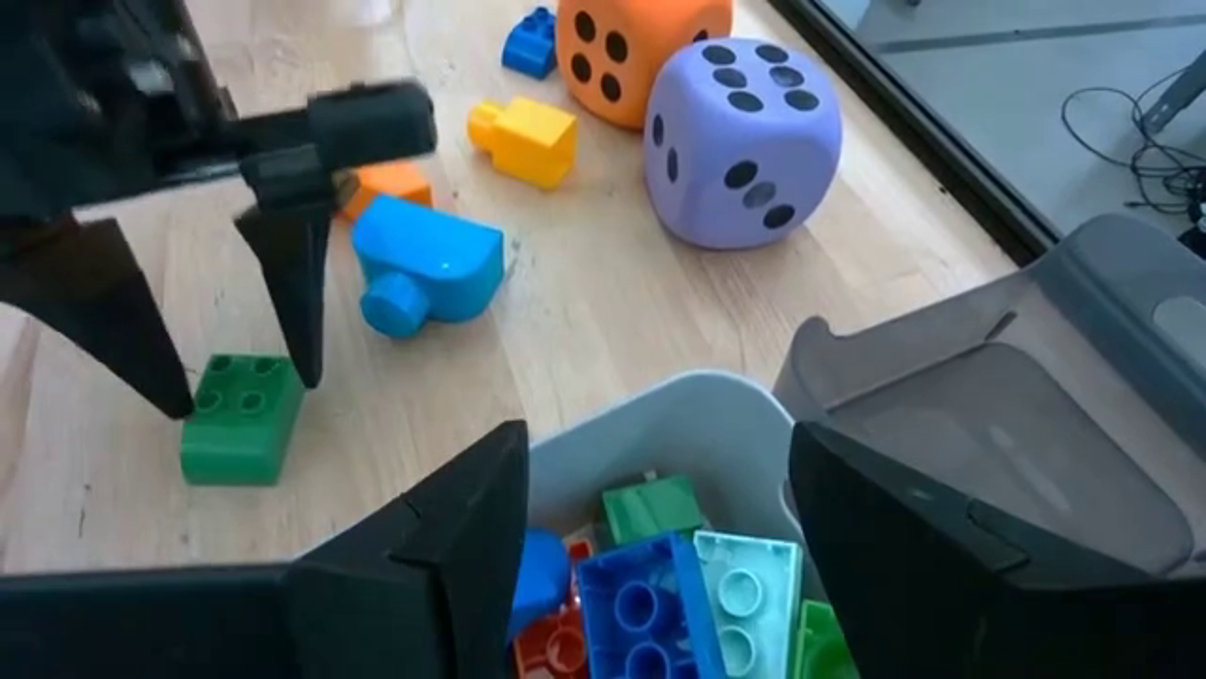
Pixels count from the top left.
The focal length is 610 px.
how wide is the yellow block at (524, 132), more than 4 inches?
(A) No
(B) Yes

(A)

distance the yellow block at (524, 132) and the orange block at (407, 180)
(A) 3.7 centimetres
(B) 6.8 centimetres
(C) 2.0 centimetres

(B)

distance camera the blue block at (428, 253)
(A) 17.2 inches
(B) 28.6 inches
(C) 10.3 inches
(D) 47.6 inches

(C)

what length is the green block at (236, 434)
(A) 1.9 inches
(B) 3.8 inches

(A)

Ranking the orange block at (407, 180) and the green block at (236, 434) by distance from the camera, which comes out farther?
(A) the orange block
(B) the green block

(A)

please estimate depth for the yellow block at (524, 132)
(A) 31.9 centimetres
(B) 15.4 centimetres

(A)

